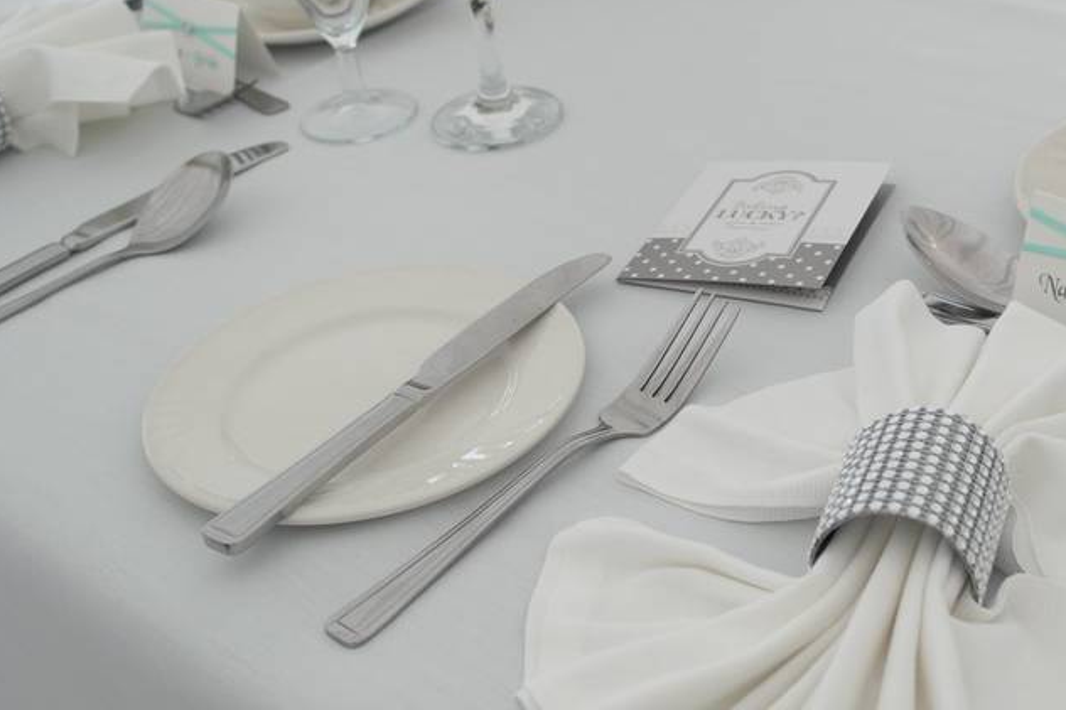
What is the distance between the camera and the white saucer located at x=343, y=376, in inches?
31.8
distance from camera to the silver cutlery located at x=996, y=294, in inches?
32.7
